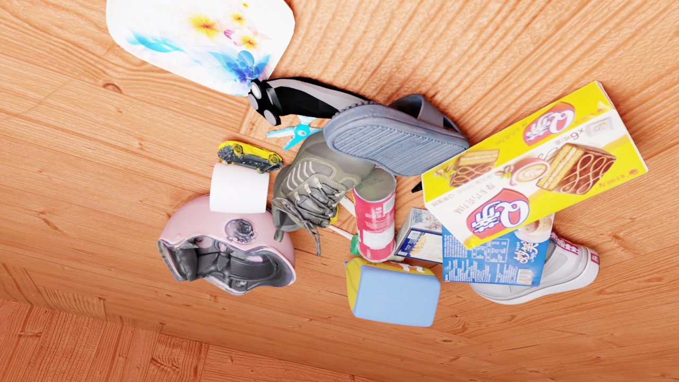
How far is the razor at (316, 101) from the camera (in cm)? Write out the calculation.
Opposite edges: (250, 105), (365, 98)
Real size parallel to the image plane ≈ 14.2 cm
Size in pixels = √((365 − 250)² + (105 − 98)²) = 115 px
Focal length ≈ 490 px
Depth = focal length × real size / size in pixels = 490 × 14.2 / 115 = 60.5 cm
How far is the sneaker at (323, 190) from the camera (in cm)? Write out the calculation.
Opposite edges: (332, 149), (276, 239)
Real size parallel to the image plane ≈ 15.0 cm
Size in pixels = √((332 − 276)² + (239 − 149)²) = 106 px
Depth = focal length × real size / size in pixels = 490 × 15.0 / 106 = 69.3 cm
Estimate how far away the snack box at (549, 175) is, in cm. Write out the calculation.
Opposite edges: (439, 221), (623, 124)
Real size parallel to the image plane ≈ 25.3 cm
Size in pixels = √((623 − 439)² + (221 − 124)²) = 208 px
Depth = focal length × real size / size in pixels = 490 × 25.3 / 208 = 59.6 cm
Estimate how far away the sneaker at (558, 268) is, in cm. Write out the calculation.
Opposite edges: (469, 284), (598, 256)
Real size parallel to the image plane ≈ 24.6 cm
Size in pixels = √((598 − 469)² + (284 − 256)²) = 132 px
Depth = focal length × real size / size in pixels = 490 × 24.6 / 132 = 91.3 cm
